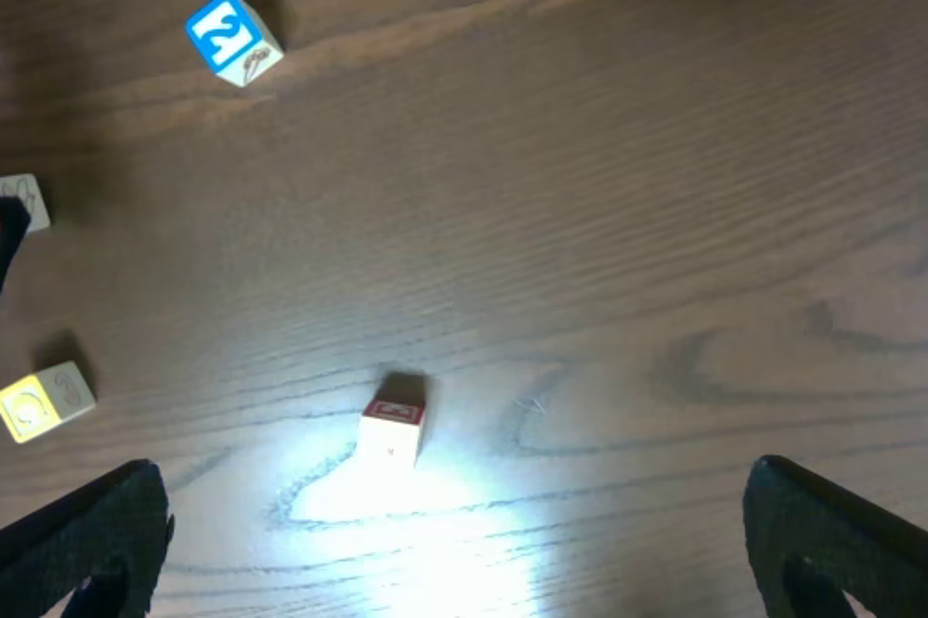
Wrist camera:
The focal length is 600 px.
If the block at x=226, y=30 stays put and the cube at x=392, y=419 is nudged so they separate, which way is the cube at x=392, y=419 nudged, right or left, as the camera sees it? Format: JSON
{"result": "right"}
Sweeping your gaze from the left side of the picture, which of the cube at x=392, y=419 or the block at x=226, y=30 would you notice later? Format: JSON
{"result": "the cube"}
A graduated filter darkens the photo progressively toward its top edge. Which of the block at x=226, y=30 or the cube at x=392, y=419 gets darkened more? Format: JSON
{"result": "the block"}
